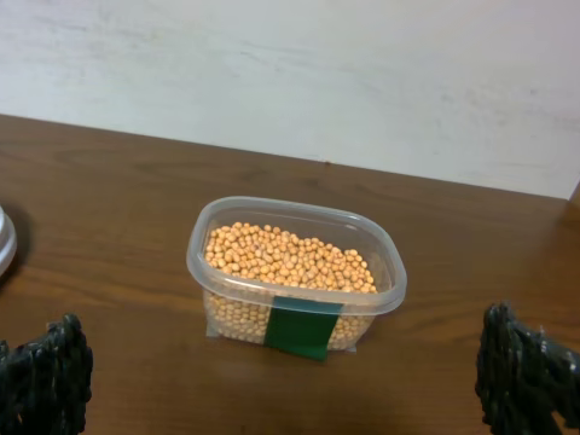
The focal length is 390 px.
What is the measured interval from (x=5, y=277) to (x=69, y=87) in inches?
13.57

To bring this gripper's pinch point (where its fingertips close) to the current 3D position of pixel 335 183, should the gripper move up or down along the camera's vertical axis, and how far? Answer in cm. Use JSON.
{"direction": "up", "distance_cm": 8.3}

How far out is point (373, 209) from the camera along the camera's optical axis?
1.687 feet

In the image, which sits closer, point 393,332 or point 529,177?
point 393,332

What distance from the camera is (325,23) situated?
1.692ft

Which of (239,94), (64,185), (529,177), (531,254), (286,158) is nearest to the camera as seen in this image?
(64,185)

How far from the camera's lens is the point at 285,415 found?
0.255 m

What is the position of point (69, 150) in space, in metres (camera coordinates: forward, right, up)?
(0.511, -0.296, 0.090)

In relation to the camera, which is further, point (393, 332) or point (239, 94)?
point (239, 94)

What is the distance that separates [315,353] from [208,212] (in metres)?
0.135

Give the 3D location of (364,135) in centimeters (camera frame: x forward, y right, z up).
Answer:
(59.9, 11.2, 12.4)

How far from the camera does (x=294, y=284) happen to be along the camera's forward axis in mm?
277

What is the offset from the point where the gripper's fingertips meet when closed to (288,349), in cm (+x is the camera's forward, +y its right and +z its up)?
(19.8, 0.2, -6.4)

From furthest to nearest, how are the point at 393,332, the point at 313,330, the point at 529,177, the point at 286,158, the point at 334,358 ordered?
the point at 529,177 → the point at 286,158 → the point at 393,332 → the point at 334,358 → the point at 313,330

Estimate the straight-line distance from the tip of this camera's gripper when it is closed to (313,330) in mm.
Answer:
187

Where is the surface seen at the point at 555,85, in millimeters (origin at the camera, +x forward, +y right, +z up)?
(571, 379, 190)

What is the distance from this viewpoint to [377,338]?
1.064ft

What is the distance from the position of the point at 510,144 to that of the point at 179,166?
0.499 meters

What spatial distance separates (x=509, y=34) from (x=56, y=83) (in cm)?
63.0

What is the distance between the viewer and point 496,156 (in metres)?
0.624

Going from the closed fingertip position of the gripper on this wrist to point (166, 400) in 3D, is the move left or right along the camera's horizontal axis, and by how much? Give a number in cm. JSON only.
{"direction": "left", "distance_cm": 7.6}

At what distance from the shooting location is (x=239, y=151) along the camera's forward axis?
1.963 feet

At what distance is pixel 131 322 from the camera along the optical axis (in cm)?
29.4

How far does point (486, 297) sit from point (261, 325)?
0.245 metres

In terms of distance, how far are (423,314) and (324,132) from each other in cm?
32.7

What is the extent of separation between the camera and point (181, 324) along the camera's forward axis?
0.302 m
